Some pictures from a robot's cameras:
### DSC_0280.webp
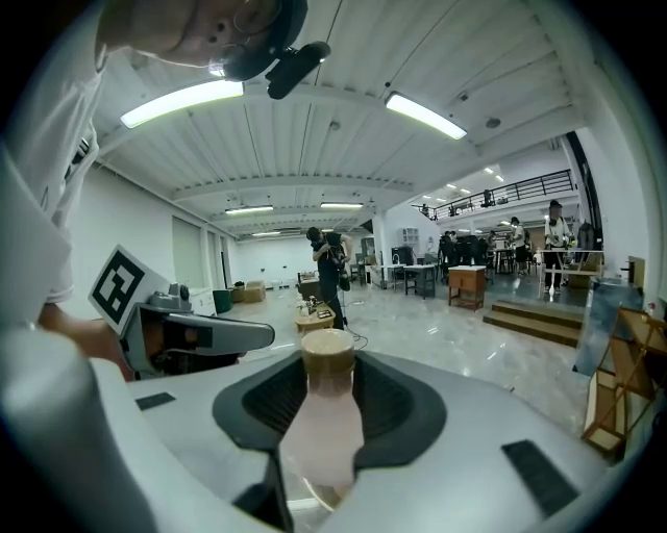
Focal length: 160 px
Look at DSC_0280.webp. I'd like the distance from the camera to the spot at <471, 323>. 1.80 meters
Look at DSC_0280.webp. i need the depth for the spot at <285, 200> 3.81 meters
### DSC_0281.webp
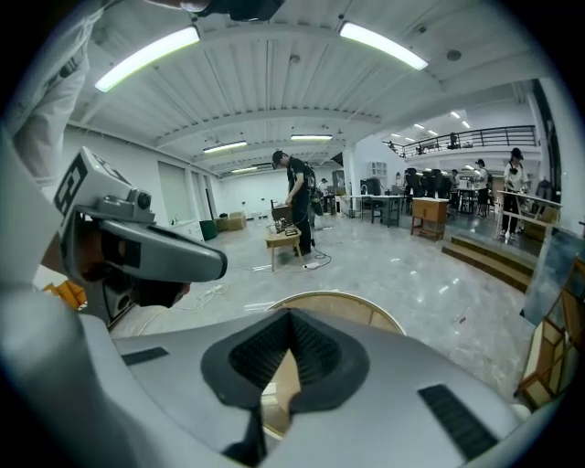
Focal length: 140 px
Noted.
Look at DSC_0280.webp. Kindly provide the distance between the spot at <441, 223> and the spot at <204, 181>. 6.30 meters
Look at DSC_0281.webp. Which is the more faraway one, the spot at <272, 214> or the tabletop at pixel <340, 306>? The spot at <272, 214>
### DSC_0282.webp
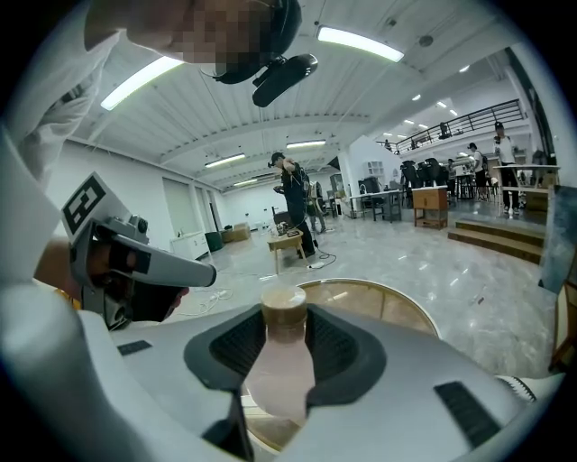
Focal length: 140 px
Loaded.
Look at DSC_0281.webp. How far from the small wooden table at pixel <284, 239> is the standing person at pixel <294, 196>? 0.70 meters
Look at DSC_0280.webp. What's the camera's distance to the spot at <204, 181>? 2.20 meters
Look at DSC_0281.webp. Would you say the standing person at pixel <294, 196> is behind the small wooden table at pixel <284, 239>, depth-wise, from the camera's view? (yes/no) Yes
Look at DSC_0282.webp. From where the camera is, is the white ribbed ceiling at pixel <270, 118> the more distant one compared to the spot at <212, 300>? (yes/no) Yes
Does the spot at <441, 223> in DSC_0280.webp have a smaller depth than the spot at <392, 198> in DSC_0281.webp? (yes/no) No
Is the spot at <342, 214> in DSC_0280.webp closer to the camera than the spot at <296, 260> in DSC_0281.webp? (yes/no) No
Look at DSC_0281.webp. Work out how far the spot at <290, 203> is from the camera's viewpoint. 1.98 meters
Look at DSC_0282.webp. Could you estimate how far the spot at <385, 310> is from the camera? 0.41 meters
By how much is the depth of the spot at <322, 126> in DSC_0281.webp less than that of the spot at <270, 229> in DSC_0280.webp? 1.77 meters
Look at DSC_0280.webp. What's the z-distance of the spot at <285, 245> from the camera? 4.99 meters
